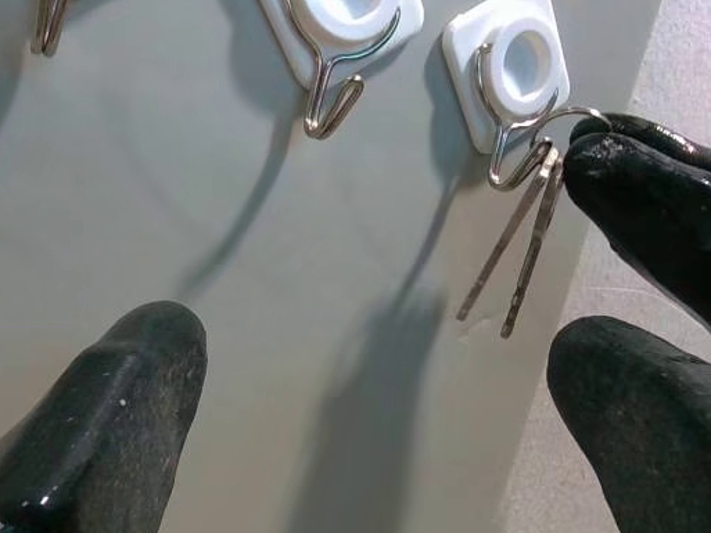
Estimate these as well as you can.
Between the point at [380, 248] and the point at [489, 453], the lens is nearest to the point at [380, 248].
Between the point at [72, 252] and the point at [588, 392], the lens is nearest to the point at [588, 392].
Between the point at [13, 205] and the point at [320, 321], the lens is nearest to the point at [13, 205].
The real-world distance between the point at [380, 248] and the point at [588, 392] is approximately 0.09 m.
